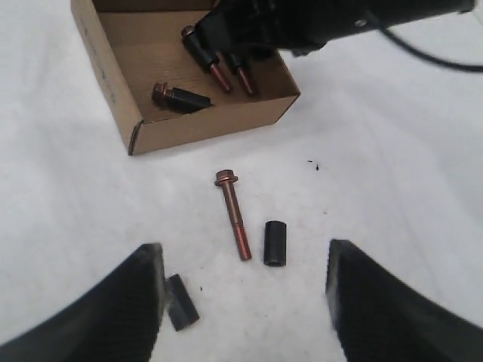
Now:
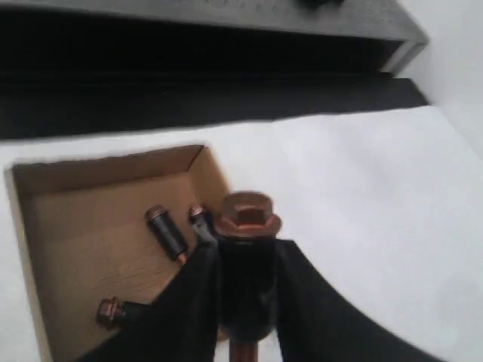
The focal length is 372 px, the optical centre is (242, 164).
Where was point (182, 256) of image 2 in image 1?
[213, 66]
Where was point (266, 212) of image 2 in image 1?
moved
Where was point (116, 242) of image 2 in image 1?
[161, 55]
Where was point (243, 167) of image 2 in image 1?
hidden
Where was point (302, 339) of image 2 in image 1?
on the gripper
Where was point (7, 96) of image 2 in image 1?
out of view
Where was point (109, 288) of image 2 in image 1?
[159, 82]
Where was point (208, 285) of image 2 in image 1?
on the gripper
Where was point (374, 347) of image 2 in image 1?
on the gripper
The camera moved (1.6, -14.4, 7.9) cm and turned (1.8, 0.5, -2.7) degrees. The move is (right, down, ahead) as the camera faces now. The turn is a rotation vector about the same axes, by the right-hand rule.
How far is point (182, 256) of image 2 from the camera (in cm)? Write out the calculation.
In image 1: (213, 66)
Lens distortion: small
With the camera's turn undone = (213, 66) rotated by (-1.8, -0.5, 2.7) degrees = (214, 77)
Shift in y = 77 - 256 = -179 px
Pixels from centre = 77 - 164 = -87 px
Depth = (focal length × move down - pixels from centre × move ahead) / shift = (372 × (-14.4) - (-87) × 7.9) / (-179) = (-5356.8 - (-687.3)) / (-179) = -4669.5 / (-179) = 26.1 cm
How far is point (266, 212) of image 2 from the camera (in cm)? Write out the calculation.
In image 1: it moved, so can't triangulate
Depth by eye ≈ 10.3 cm
